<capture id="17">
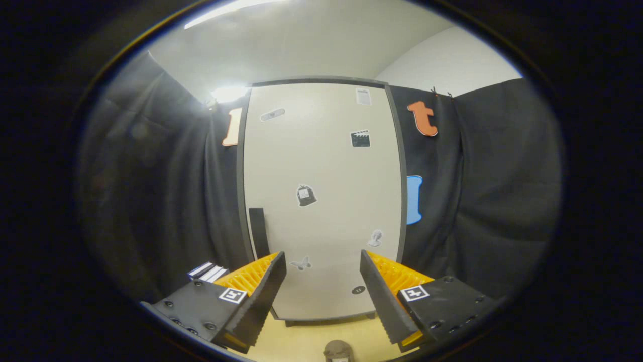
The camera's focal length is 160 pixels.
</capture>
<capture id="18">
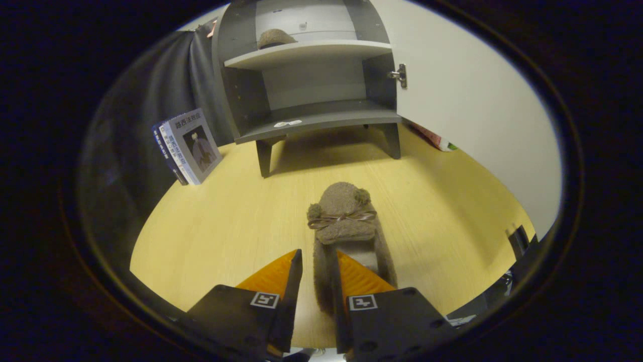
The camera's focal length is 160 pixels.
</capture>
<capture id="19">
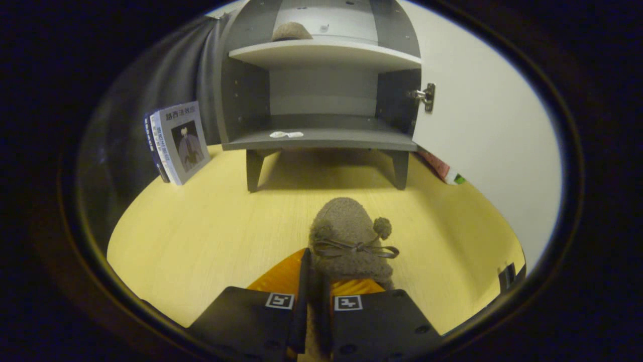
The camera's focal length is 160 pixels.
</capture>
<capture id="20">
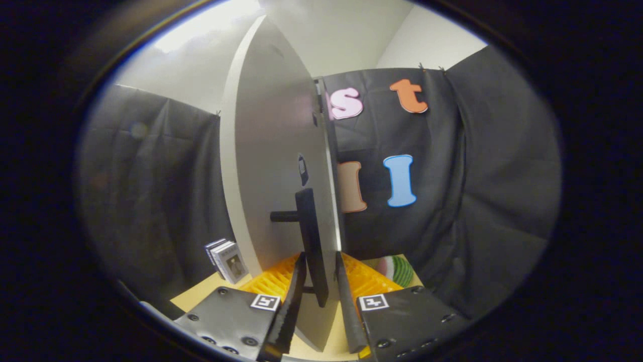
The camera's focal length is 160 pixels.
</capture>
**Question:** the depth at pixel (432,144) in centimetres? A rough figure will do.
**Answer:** 75

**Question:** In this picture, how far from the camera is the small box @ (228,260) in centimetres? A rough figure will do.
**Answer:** 67

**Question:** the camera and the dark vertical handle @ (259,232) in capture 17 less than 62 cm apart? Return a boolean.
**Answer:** True

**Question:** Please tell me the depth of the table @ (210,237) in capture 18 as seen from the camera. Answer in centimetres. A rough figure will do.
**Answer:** 26

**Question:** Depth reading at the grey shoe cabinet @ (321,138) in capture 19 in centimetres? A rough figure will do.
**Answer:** 25

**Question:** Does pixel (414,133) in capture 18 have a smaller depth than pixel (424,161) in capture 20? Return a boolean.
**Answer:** True

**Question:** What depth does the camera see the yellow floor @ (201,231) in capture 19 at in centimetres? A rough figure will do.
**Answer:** 23

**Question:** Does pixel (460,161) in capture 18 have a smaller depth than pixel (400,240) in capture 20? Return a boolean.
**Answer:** True

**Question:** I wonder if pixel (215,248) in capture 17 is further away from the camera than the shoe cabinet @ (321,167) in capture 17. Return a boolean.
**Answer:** True

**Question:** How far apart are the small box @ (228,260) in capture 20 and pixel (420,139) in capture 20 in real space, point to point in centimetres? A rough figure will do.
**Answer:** 126

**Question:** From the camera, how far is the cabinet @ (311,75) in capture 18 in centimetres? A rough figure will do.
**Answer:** 43

